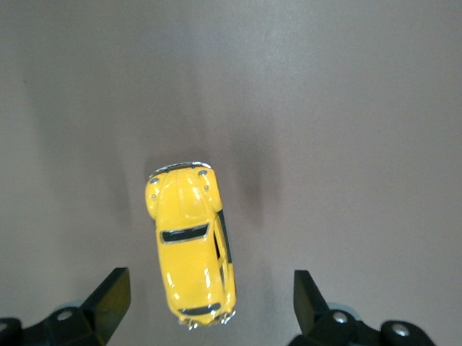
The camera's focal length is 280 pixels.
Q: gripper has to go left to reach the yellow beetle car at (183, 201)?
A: Yes
